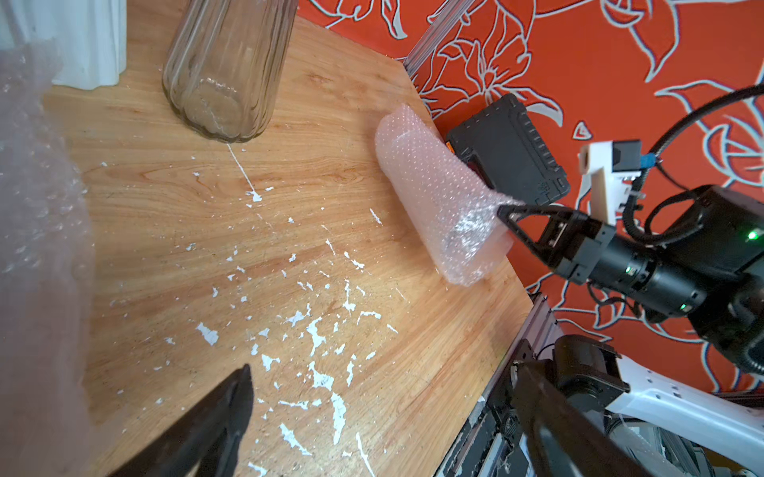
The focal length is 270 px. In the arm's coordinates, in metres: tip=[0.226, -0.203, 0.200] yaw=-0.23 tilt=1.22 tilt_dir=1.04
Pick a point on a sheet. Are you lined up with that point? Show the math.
Sheet: at (434, 194)
Where the gripper would land if lowered straight down: (241, 416)
Error right in the image ≈ 0.152 m
Error up in the image ≈ 0.239 m
Image right, in the arm's axes = (cos(yaw), sin(yaw)) = (cos(-0.23), sin(-0.23)) = (0.974, -0.228)
Image up, in the arm's axes = (-sin(yaw), cos(yaw)) = (0.228, 0.974)
Move = error right × image right + error up × image up = 0.152 × (0.974, -0.228) + 0.239 × (0.228, 0.974) = (0.203, 0.198) m
New position = tip + move = (0.226, -0.203) + (0.203, 0.198) = (0.429, -0.005) m
Length of the move = √(0.203² + 0.198²) = 0.284 m
Lined up (within 0.02 m)? 0.284 ≥ 0.02, so no
